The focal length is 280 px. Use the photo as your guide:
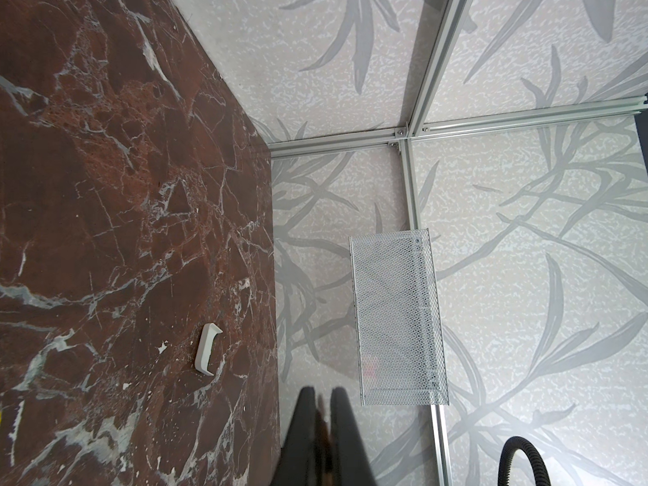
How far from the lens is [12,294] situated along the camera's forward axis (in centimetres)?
17.0

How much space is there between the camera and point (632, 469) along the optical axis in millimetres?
607

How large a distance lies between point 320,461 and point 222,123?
1.639 ft

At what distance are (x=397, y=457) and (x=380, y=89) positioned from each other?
2.604 ft

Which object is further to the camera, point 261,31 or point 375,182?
point 375,182

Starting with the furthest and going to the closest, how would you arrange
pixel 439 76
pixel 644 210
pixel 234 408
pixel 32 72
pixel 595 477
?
pixel 644 210, pixel 595 477, pixel 439 76, pixel 234 408, pixel 32 72

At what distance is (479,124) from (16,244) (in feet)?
2.825

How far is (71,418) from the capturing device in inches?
7.82

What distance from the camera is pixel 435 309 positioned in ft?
2.021

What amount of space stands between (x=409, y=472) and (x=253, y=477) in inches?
15.43

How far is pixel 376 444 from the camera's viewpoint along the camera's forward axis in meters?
0.678

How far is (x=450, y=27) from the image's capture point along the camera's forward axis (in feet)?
1.407

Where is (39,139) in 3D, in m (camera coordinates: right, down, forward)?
(-0.193, -0.066, 0.192)

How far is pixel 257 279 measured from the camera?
0.582 meters

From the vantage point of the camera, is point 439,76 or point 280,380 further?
point 280,380

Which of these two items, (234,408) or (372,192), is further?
(372,192)

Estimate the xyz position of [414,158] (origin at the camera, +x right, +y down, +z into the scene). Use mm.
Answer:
(245, -214, 759)

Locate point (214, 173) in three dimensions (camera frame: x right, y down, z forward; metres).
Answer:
(-0.168, -0.100, 0.433)

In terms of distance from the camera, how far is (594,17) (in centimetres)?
46.8

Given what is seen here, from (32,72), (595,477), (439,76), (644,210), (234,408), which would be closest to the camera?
(32,72)

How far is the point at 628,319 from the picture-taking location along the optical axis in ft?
2.125

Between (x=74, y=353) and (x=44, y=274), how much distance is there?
0.058m

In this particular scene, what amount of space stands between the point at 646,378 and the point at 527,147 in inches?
22.22
